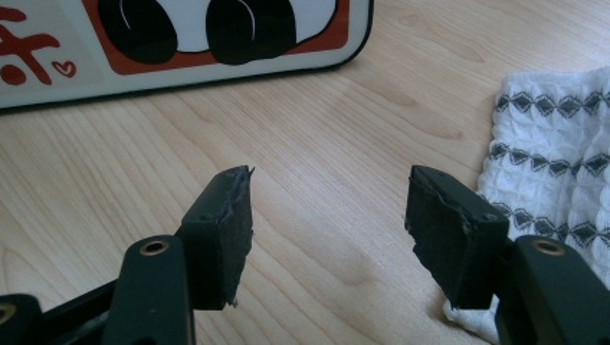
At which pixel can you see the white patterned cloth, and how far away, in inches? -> <553, 144>, 6.5 in
